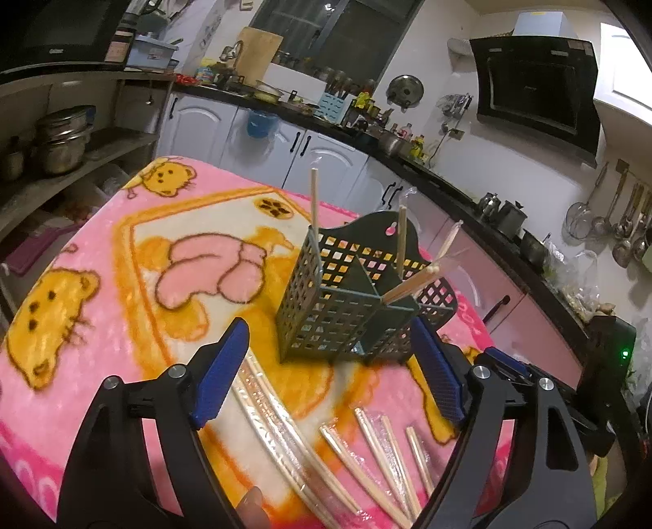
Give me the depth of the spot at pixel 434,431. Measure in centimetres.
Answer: Around 22.7 centimetres
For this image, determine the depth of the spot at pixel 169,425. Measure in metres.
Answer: Around 0.046 metres
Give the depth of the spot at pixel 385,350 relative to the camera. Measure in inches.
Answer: Around 11.0 inches
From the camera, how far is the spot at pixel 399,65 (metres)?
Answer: Around 1.507 metres
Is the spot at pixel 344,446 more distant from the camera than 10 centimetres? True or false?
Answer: True
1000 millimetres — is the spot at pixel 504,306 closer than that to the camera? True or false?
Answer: True
